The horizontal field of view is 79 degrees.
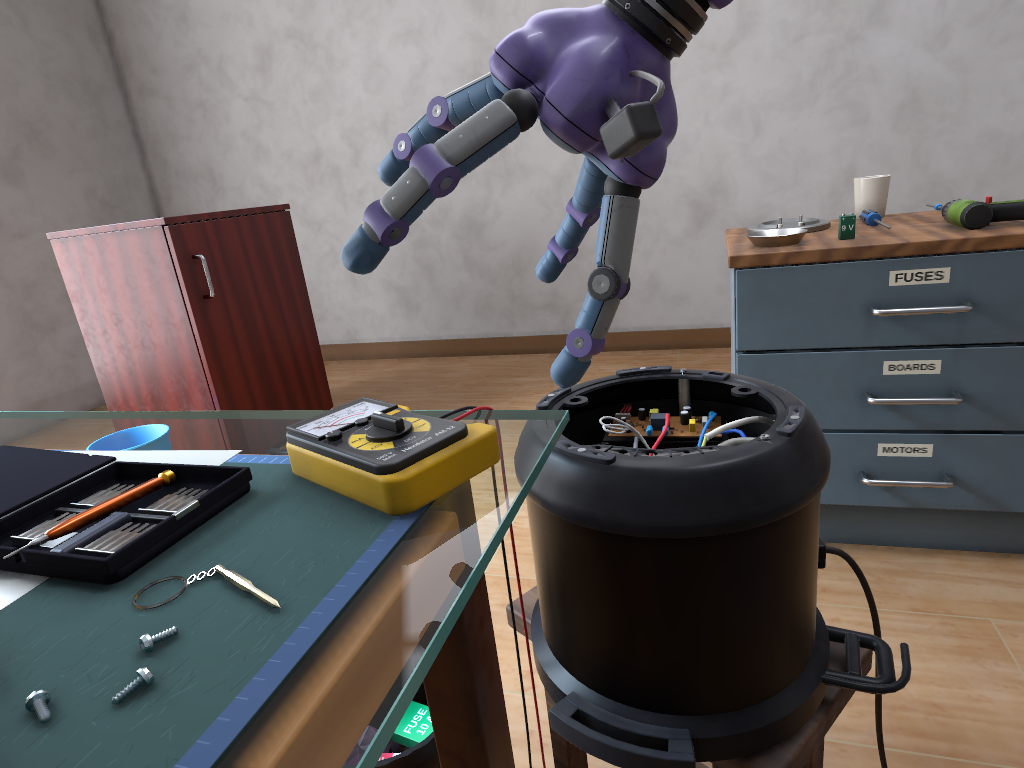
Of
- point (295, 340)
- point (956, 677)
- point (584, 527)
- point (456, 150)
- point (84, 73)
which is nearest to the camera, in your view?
point (456, 150)

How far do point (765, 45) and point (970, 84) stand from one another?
2.321 ft

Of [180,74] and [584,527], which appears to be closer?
[584,527]

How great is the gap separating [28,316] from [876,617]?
10.884 feet

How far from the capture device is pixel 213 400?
1.918m

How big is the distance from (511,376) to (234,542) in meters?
2.353

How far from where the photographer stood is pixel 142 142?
3.263 meters

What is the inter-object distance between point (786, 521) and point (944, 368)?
84.9 cm

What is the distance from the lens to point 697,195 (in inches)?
100.26

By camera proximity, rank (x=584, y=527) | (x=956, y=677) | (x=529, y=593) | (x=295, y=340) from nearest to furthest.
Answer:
1. (x=584, y=527)
2. (x=529, y=593)
3. (x=956, y=677)
4. (x=295, y=340)

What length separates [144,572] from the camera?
322mm

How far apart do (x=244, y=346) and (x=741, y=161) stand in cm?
198.8

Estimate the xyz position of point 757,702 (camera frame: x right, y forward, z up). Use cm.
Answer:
(20.5, 51.7, -26.6)

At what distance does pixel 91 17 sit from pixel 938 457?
12.882ft

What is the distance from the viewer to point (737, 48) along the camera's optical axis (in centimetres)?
233.6

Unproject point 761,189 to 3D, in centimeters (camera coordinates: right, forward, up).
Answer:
(99.5, 246.9, 77.6)

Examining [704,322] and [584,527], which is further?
[704,322]

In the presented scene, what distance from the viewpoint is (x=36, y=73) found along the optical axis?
109.59 inches

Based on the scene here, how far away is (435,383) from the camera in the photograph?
2.723 meters

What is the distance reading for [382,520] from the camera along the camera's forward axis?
34.4 cm

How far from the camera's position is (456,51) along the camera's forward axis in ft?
8.666

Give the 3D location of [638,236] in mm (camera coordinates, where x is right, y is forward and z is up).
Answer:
(545, 2670, 636)

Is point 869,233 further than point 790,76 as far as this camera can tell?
No
